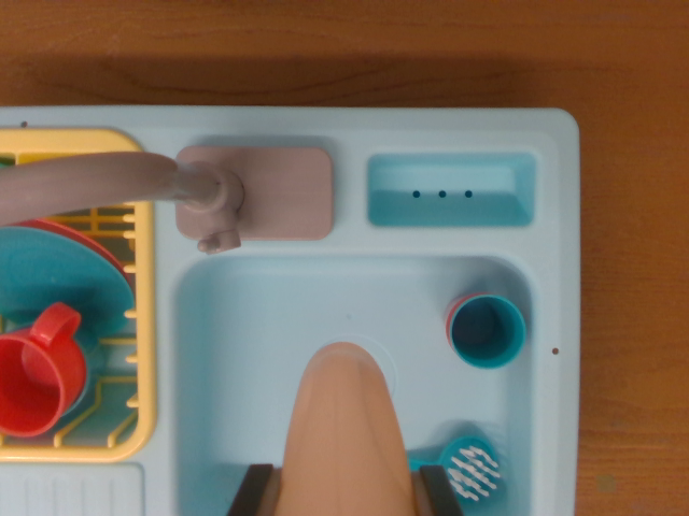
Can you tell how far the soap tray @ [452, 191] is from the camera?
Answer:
15.9 inches.
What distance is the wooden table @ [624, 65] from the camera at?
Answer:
18.0 inches.
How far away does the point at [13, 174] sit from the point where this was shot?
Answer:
7.6 inches.
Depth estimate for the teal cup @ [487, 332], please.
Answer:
16.1 inches.
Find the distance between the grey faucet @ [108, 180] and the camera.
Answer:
8.3 inches.
